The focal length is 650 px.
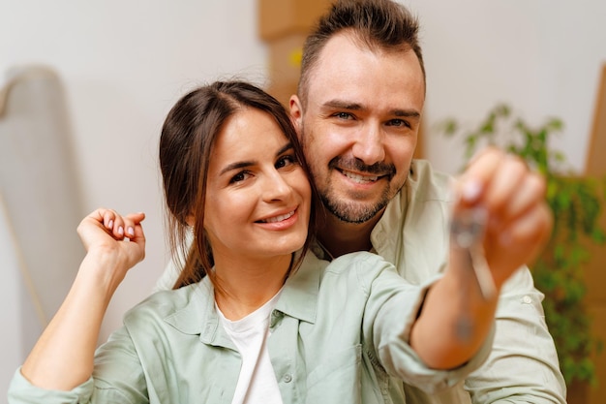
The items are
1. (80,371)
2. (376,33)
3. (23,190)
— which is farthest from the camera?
(23,190)

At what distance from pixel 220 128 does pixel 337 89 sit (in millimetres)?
324

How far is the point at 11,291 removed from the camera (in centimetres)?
216

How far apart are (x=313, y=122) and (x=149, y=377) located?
2.00 feet

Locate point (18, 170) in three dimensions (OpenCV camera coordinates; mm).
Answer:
(-912, -99, 2102)

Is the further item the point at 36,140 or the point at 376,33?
the point at 36,140

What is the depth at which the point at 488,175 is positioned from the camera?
571 mm

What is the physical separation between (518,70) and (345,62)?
2077 mm

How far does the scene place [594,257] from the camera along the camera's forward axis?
2.65 m

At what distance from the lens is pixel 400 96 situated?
1.31 metres

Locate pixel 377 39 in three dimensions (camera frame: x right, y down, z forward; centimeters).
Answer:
(15, -33, 134)

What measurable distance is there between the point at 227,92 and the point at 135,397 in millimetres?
548

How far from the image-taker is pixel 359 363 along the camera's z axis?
102 centimetres

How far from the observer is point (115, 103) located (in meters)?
2.36

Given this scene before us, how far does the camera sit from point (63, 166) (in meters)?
2.20

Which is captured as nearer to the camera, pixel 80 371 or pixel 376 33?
pixel 80 371

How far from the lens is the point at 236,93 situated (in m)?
1.18

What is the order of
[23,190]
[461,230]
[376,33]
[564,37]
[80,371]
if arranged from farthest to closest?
[564,37]
[23,190]
[376,33]
[80,371]
[461,230]

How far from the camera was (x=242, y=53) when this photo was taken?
2.60m

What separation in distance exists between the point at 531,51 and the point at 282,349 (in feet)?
8.47

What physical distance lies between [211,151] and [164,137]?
5.6 inches

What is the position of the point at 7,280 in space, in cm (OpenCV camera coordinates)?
(-97, 26, 215)

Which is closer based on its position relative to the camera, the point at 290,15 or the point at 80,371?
the point at 80,371
